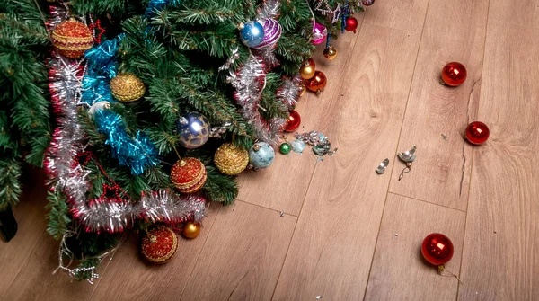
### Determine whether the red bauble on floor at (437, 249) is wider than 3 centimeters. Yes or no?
Yes.

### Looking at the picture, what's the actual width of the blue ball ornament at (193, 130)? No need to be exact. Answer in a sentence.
For the blue ball ornament at (193, 130), the width is 7 centimeters.

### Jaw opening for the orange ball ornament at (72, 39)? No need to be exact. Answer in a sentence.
The physical width of the orange ball ornament at (72, 39) comes out to 7 centimeters.

